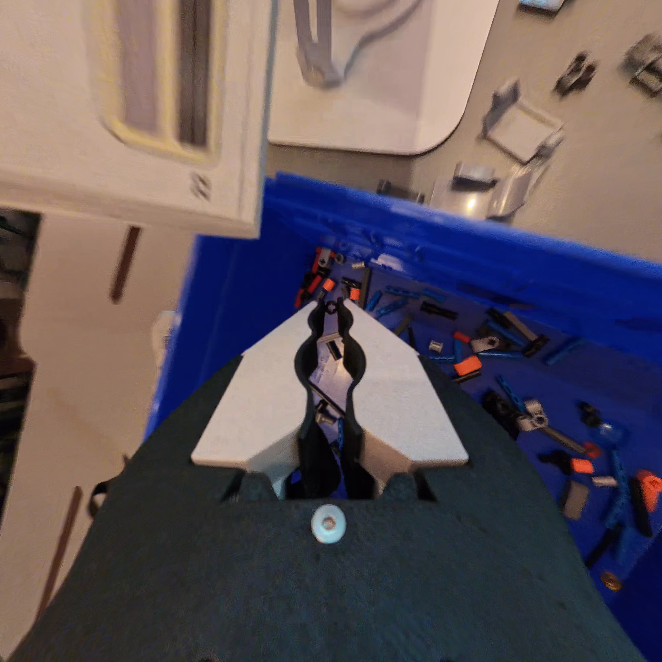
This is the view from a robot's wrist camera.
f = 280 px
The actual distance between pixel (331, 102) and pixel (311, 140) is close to three centimetres.
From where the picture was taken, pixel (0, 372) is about one hundred fifty-five centimetres away.
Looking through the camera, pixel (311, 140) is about twenty-two centimetres away.
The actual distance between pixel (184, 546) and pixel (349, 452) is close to four centimetres.
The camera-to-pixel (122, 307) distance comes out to thirty-two centimetres.
